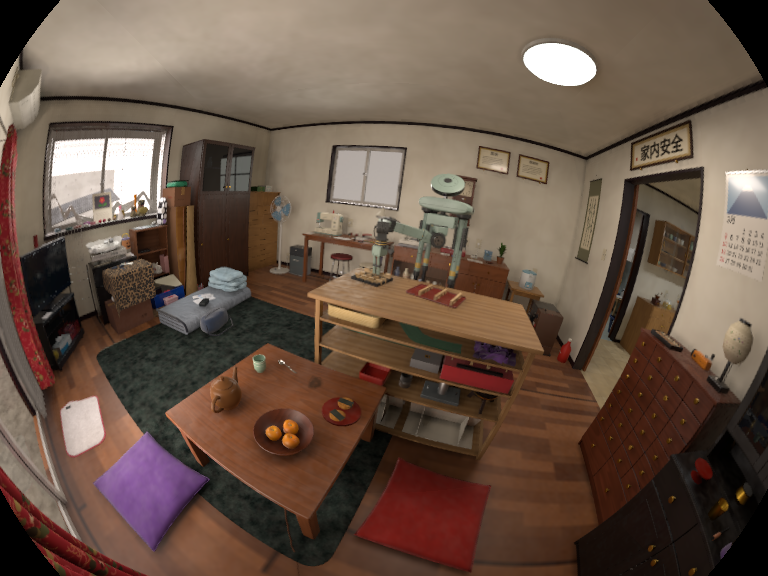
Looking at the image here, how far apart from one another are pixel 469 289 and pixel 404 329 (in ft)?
6.425

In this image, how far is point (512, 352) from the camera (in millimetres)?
1120

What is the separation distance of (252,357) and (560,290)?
3.558m

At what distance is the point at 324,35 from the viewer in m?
1.128

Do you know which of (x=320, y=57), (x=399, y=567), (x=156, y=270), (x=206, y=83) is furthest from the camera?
(x=156, y=270)

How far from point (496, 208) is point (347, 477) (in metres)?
3.194

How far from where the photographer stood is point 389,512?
0.833 metres

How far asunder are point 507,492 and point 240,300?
295.3 centimetres

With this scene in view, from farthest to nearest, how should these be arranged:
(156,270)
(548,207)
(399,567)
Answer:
(548,207)
(156,270)
(399,567)

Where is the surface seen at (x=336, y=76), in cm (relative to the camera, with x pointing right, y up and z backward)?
(-43.2, 192.2, -180.1)

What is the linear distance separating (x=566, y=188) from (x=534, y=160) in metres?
0.552

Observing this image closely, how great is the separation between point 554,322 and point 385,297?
2.074m

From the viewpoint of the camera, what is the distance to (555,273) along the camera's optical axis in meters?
2.946

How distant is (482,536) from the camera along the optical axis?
2.413 ft

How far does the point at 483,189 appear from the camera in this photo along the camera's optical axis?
2.990m

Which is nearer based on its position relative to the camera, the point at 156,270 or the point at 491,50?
the point at 491,50

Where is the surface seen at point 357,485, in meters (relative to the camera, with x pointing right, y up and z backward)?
(-0.127, -0.947, -0.999)

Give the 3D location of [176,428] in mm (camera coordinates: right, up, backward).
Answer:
(-1185, -802, -1002)

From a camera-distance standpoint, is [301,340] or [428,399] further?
[301,340]

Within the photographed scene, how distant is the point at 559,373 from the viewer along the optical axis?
6.782 ft

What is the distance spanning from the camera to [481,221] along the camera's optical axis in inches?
122.54

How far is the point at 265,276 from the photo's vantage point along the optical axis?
11.888 ft

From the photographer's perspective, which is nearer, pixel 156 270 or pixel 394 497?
pixel 394 497
